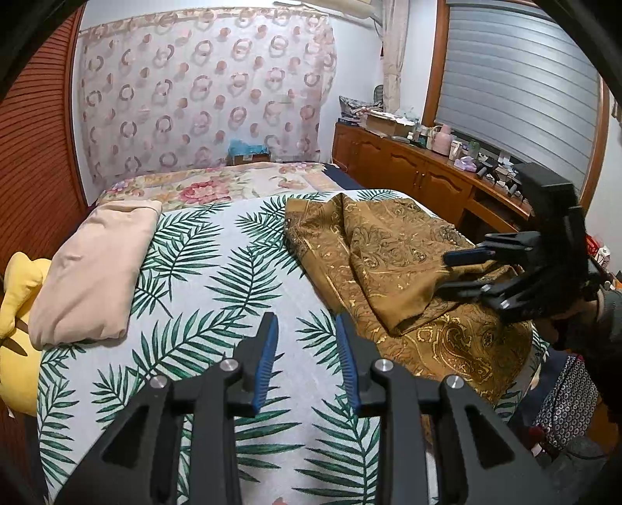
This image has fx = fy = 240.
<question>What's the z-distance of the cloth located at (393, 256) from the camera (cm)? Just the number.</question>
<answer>26</answer>
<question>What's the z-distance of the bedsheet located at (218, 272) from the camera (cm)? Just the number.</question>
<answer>26</answer>
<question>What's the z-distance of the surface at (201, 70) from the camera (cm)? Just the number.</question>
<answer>133</answer>
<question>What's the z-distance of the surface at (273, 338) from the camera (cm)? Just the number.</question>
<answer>11</answer>
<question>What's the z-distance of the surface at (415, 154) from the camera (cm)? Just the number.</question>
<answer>141</answer>
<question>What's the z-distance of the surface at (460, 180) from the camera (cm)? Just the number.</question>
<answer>116</answer>
